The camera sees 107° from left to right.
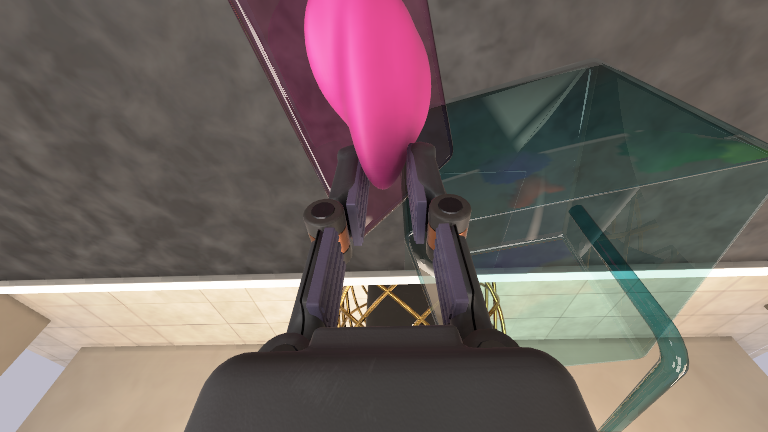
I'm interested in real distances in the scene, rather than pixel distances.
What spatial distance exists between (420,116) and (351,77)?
53mm

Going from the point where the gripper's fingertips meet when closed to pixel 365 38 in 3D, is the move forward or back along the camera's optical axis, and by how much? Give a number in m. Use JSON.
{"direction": "back", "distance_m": 0.042}

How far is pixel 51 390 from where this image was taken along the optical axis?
2.158m

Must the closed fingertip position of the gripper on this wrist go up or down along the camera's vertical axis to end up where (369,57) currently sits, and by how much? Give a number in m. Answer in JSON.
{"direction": "up", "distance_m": 0.037}

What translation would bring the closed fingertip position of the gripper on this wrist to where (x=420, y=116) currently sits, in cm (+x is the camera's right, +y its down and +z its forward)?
(1.6, -3.3, 0.5)

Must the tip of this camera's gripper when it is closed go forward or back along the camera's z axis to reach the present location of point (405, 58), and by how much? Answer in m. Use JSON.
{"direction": "back", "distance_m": 0.025}

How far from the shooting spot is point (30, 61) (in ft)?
0.915

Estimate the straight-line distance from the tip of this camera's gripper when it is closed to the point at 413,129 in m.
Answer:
0.028

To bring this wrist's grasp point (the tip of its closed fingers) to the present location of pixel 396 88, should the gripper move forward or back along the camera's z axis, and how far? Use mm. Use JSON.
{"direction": "back", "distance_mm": 26}

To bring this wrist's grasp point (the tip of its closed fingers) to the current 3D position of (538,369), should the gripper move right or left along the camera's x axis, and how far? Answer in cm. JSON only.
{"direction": "right", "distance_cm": 2.6}

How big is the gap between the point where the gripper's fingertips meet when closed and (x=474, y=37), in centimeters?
21.2

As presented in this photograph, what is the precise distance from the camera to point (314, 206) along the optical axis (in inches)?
4.13

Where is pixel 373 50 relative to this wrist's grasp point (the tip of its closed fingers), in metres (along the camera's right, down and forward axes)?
(-0.005, -0.040, -0.039)

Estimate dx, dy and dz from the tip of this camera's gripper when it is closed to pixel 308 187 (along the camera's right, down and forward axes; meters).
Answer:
(-0.101, -0.022, 0.244)

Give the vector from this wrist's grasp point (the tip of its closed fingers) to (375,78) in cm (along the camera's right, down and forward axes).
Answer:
(-0.5, -3.2, -3.6)

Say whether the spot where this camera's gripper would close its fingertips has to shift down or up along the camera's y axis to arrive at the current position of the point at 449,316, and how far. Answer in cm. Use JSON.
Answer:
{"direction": "down", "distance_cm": 4.5}

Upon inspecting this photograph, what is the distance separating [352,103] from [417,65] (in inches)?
1.62

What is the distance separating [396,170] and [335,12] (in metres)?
0.062

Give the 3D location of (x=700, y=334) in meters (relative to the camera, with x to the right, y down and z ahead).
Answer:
(2.408, 0.902, 2.182)

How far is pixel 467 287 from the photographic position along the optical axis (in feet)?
0.259
